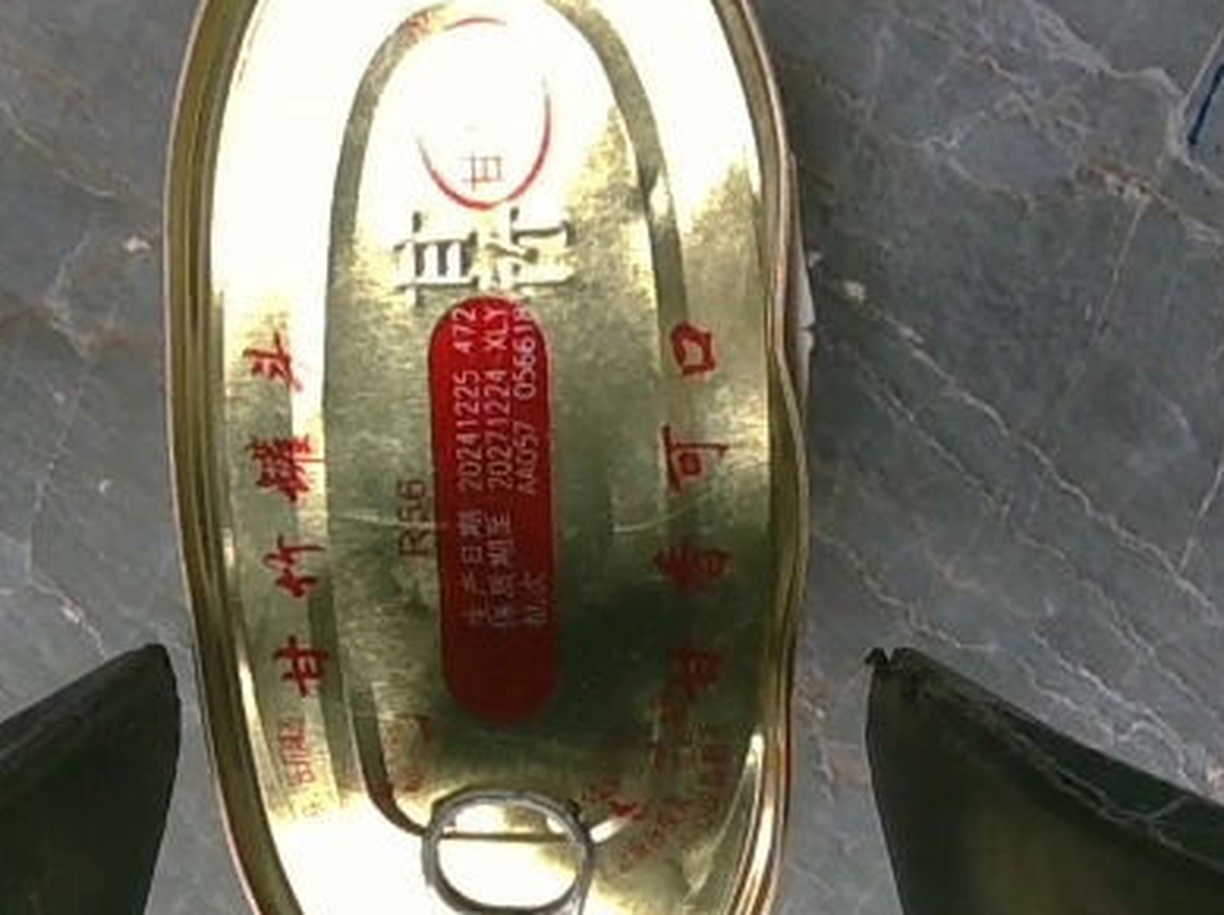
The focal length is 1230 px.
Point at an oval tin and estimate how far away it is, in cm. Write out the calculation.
Pixel: (486, 231)
Edges: (179, 465), (798, 443)
Apparent size = sqrt((798 - 179)^2 + (465 - 443)^2) = 619 px
Real size ≈ 7.2 cm
Depth = focal length * real size / apparent size = 1230 * 7.2 / 619 = 14.3 cm
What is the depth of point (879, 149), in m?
0.165
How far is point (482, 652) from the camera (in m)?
0.147
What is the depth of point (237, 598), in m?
0.149
